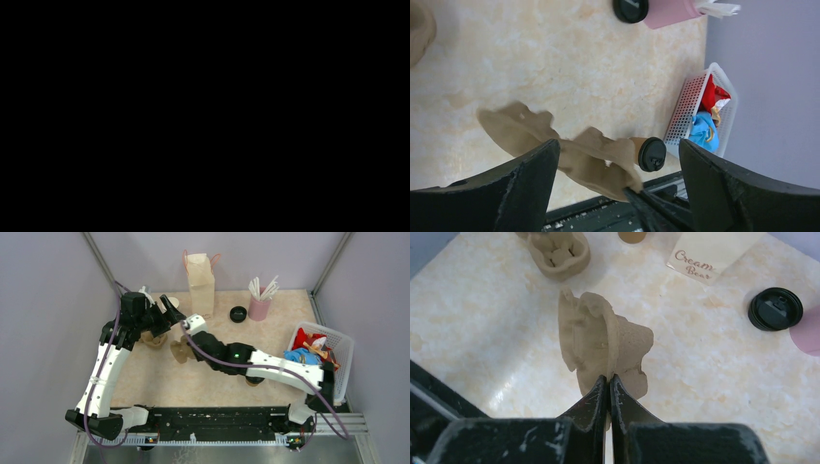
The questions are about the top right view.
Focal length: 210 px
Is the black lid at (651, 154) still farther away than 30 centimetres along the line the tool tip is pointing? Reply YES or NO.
NO.
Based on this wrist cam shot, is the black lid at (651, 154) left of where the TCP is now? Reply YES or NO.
NO.
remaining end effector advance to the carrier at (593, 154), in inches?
~0.8 inches.
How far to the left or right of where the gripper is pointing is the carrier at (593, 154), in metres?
Left 0.024 metres.
